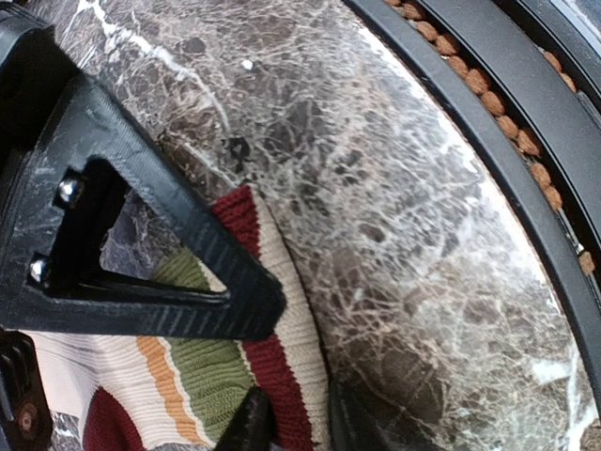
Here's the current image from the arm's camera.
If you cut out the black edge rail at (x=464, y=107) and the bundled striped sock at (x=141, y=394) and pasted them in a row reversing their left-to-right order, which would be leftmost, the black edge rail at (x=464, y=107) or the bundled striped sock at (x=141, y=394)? The black edge rail
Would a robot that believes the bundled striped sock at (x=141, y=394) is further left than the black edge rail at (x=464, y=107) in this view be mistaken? No
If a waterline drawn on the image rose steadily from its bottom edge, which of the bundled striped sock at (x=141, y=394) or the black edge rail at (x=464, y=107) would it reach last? The black edge rail
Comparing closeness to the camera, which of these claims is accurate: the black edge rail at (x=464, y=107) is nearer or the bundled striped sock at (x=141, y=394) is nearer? The black edge rail is nearer
